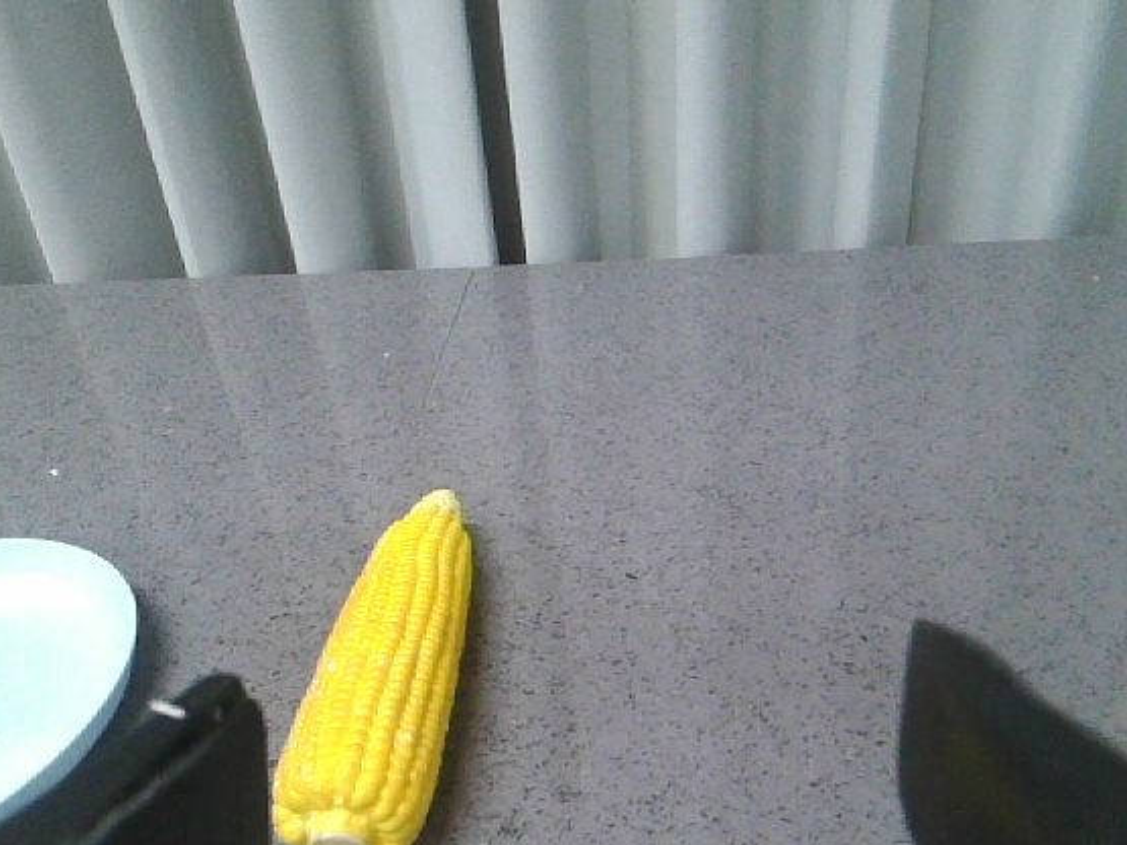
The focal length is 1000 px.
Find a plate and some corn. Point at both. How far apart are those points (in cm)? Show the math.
Plate: pixel (33, 618), depth ~ 43.9 cm
Corn: pixel (362, 752), depth ~ 31.2 cm
Gap across the image ~ 17.0 cm
Depth gap = 43.9 - 31.2 = 12.7 cm
Straight-line distance = sqrt(gap across the image**2 + depth gap**2) = sqrt(17.0**2 + 12.7**2) = 21.2 cm
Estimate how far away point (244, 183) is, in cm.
75.1
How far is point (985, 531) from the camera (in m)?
0.45
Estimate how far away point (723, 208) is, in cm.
72.8
